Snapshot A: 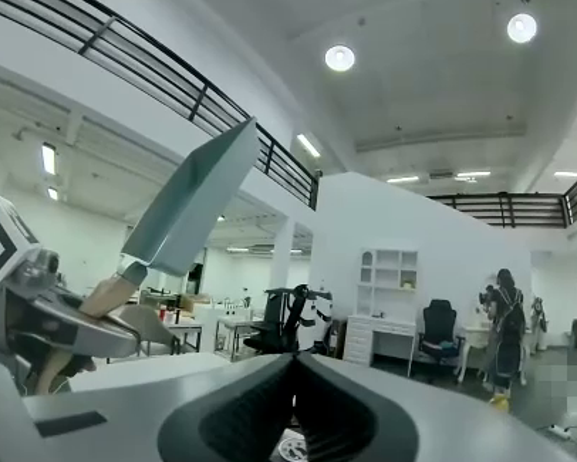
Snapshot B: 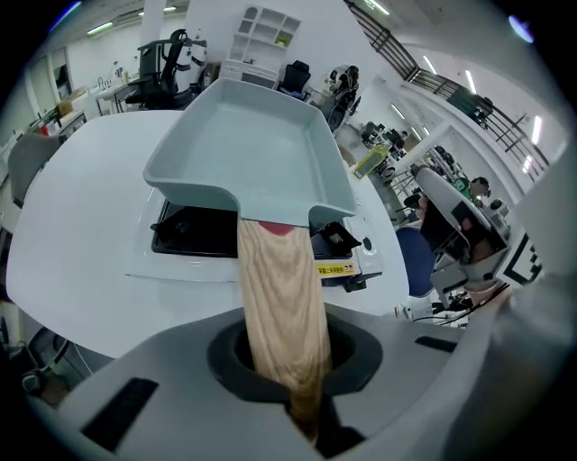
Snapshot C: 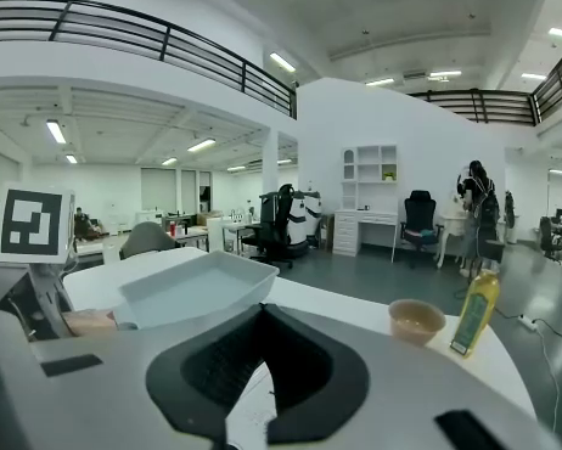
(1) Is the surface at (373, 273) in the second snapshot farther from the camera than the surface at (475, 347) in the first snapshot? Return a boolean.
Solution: False
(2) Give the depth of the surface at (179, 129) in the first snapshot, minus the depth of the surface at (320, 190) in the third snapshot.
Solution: -3.9 ft
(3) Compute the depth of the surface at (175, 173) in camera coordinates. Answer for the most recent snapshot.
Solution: 20.9 ft
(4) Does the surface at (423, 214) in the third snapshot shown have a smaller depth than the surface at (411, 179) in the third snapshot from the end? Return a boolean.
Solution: True
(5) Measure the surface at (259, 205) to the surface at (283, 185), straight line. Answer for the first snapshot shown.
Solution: 2.7 ft
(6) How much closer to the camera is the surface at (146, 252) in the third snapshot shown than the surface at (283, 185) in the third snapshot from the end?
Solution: 9.0 ft
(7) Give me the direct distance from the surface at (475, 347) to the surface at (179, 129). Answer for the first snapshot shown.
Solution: 16.7 ft
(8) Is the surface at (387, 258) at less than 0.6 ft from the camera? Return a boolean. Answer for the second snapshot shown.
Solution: False
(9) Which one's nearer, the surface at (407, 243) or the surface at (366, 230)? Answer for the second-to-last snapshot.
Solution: The surface at (366, 230)
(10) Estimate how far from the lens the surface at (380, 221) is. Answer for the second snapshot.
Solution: 1.4 ft
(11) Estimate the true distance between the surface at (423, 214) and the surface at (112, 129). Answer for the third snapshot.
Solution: 20.3 ft
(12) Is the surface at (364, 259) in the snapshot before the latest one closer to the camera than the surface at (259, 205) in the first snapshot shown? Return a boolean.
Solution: True
